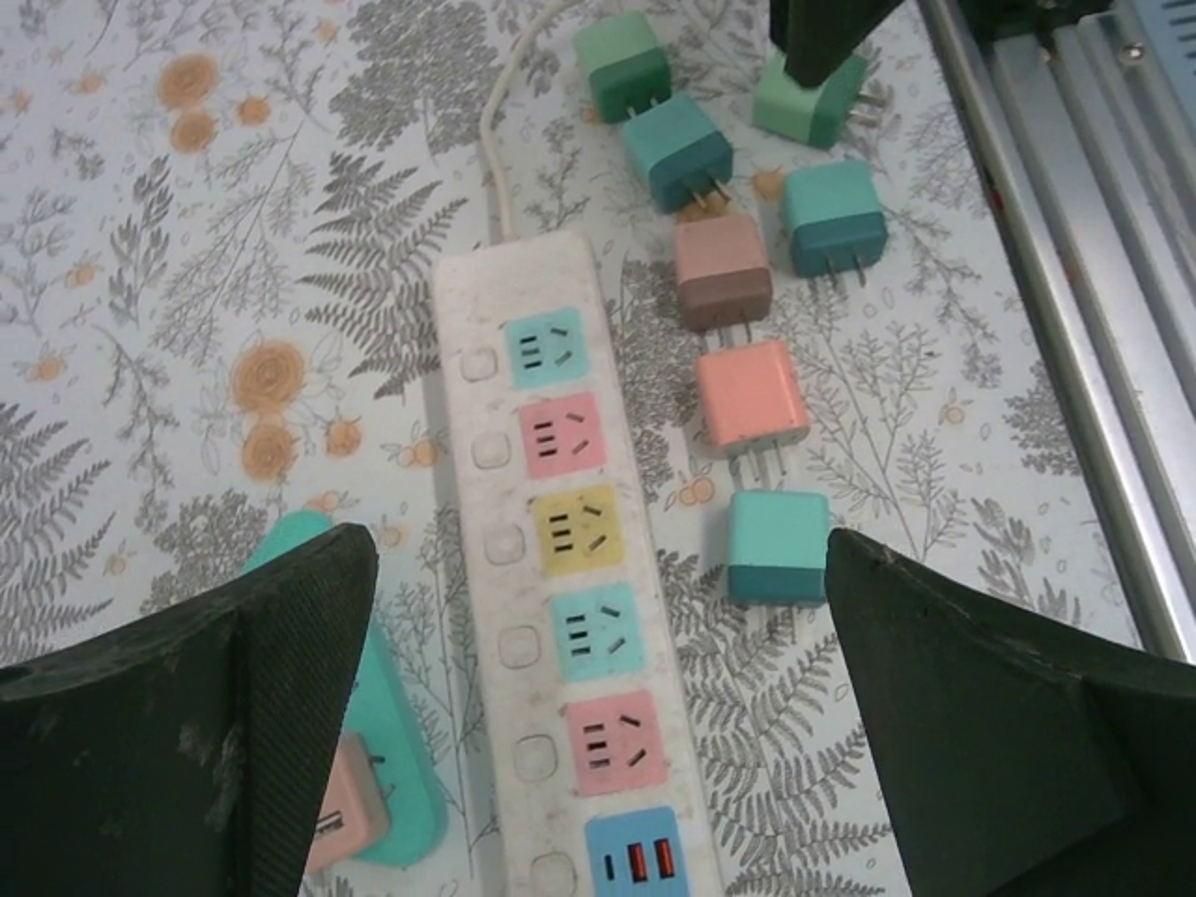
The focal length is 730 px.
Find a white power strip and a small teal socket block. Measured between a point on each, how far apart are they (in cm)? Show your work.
White power strip: pixel (488, 619), depth: about 29.7 cm
Small teal socket block: pixel (408, 795), depth: about 28.0 cm
Gap in the image plane: about 7.0 cm
Depth gap = 29.7 - 28.0 = 1.7 cm
Total distance = sqrt(gap in the image plane^2 + depth gap^2) = sqrt(7.0^2 + 1.7^2) = 7.2 cm
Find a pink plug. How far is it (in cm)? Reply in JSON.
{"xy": [346, 808], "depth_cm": 23.7}
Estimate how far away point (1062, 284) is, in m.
0.341
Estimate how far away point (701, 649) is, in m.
0.313
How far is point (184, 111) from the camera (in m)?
0.440
